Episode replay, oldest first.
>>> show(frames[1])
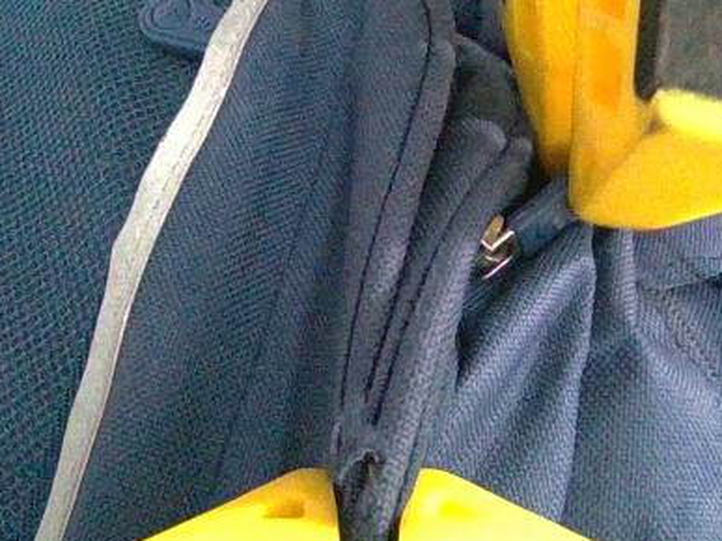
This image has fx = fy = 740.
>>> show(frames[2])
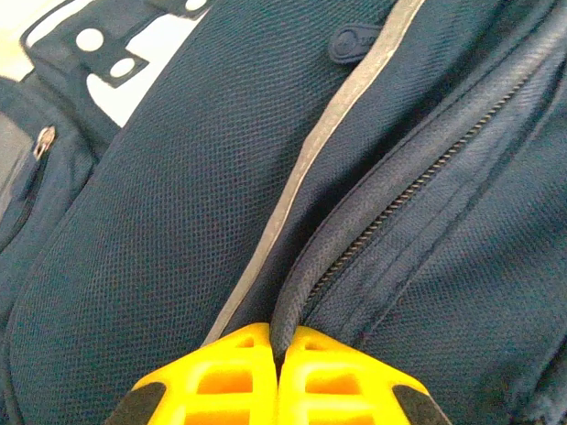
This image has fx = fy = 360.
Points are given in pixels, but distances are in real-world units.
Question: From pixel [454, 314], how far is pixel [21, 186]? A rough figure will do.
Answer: 22 cm

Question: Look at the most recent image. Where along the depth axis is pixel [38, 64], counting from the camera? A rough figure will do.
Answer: 24 cm

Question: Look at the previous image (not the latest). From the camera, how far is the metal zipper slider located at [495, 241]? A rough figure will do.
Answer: 12 cm

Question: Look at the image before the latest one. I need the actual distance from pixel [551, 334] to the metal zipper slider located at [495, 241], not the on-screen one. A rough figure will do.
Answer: 2 cm

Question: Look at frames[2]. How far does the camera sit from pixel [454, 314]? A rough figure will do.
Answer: 13 cm

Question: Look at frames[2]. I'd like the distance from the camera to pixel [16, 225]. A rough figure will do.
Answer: 19 cm

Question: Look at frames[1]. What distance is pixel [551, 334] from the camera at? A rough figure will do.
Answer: 12 cm

